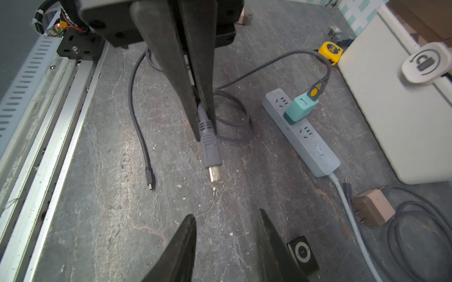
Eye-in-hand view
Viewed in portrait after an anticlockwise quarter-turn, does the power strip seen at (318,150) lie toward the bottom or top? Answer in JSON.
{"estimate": "top"}
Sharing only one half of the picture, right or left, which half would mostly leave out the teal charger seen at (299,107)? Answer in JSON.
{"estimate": "left"}
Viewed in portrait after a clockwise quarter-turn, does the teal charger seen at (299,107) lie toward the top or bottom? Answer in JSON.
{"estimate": "bottom"}
